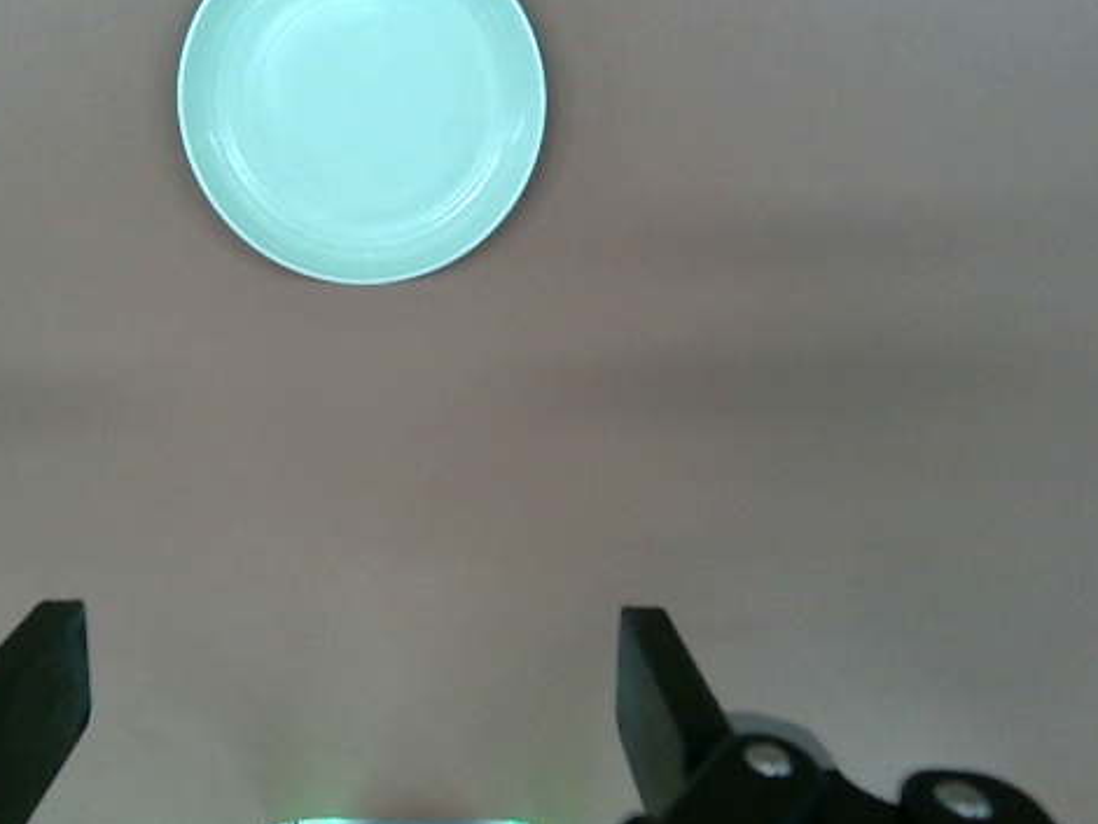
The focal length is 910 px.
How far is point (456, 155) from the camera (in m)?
0.52
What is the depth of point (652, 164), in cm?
52.1
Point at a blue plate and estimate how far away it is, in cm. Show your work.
Pixel: (360, 78)
Edge pixels: (178, 98), (543, 98)
Size in pixels = 543 - 178 = 365 px
Real size ≈ 19.7 cm
Distance from the camera = focal length × real size / size in pixels = 910 × 19.7 / 365 = 49.1 cm
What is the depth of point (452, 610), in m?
0.61
